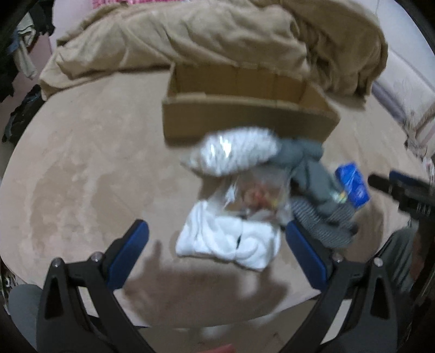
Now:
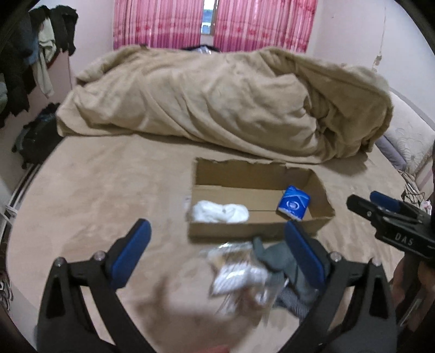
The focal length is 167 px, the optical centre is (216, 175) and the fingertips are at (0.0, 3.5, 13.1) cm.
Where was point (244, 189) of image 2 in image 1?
[232, 98]
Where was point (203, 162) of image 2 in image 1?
[182, 67]
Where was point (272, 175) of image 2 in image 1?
[263, 83]
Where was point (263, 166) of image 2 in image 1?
[251, 71]
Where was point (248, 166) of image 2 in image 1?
[234, 71]
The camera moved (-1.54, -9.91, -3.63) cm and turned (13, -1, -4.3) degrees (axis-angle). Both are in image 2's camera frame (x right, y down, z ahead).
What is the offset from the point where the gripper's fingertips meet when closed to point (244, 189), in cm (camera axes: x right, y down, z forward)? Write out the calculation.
Same point in image 1: (232, 98)
Lens distortion: too large to triangulate
Estimated depth ≈ 34.0 cm
Right of the camera ≈ 5.9 cm
Down from the camera ≈ 2.7 cm
Offset = (right, down, depth) − fingertips = (5.9, 2.7, 34.0) − (0.0, 3.5, 13.1) = (5.9, -0.8, 20.9) cm
If I closed now, would that point be between the fingertips? no
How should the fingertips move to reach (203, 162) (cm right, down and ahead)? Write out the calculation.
Same point in image 1: (182, 67)
Lens distortion: too large to triangulate
Estimated depth ≈ 29.6 cm
Right of the camera = (x − centre x) × depth / focal length = (203 − 216) × 29.6 / 167 = -2.3 cm
Down from the camera = (y − centre y) × depth / focal length = (162 − 175) × 29.6 / 167 = -2.3 cm
Offset = (right, down, depth) − fingertips = (-2.3, -2.3, 29.6) − (0.0, 3.5, 13.1) = (-2.3, -5.8, 16.5) cm
If I closed now, would that point be between the fingertips? no
